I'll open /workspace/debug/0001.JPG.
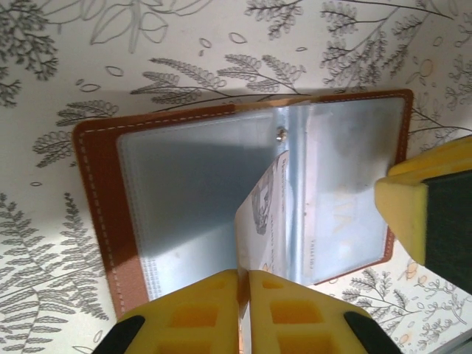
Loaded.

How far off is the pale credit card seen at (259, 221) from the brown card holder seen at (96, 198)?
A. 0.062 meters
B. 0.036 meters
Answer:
A
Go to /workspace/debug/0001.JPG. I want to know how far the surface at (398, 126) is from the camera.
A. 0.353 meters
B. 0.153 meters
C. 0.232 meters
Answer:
B
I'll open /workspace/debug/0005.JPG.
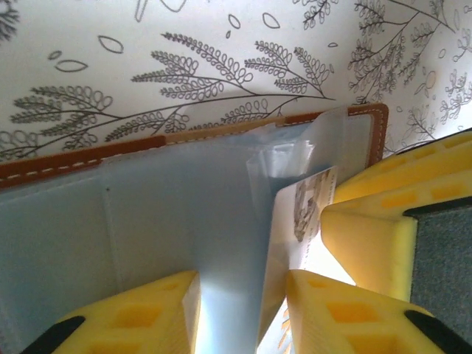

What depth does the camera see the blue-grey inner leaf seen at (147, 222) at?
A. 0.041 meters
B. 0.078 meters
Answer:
B
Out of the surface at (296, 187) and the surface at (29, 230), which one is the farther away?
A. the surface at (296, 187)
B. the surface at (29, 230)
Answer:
A
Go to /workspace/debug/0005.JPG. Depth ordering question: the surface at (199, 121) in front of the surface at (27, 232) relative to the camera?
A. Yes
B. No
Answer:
B
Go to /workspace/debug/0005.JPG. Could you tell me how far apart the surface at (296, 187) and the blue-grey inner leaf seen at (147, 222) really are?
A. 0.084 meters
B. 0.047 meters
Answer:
B
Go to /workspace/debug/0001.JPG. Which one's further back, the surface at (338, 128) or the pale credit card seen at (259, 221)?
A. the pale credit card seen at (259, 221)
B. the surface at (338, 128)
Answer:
B
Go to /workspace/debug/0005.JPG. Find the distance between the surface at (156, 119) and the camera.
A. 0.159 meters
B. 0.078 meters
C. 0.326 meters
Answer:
B
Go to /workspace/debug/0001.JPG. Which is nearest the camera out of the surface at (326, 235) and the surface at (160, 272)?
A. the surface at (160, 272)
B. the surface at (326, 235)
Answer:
A
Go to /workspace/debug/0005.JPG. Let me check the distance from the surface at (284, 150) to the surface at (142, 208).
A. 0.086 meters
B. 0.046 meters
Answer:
B
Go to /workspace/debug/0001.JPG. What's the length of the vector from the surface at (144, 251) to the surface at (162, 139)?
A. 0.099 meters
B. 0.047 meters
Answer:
B
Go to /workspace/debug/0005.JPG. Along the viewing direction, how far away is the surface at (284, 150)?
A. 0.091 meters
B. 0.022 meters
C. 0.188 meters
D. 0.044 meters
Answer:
A
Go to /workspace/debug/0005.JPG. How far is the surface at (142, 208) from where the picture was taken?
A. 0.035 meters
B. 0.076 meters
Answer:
B
